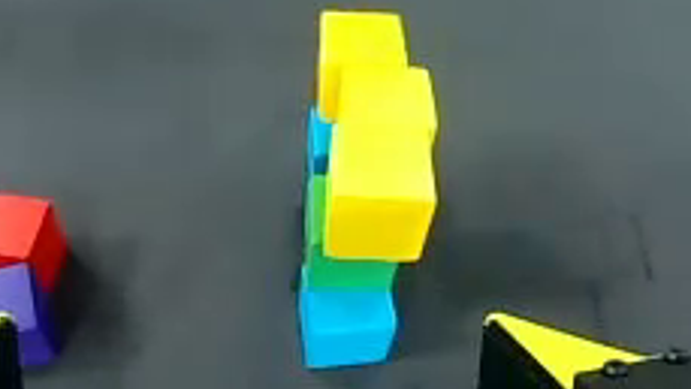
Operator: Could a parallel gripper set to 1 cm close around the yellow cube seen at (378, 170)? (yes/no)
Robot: no
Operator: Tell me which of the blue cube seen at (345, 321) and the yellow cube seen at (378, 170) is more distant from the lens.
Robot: blue cube
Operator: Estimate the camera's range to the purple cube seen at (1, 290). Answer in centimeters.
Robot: 21.4
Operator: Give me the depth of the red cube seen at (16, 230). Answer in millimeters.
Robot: 236
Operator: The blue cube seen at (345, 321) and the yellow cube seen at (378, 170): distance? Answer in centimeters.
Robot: 6.3
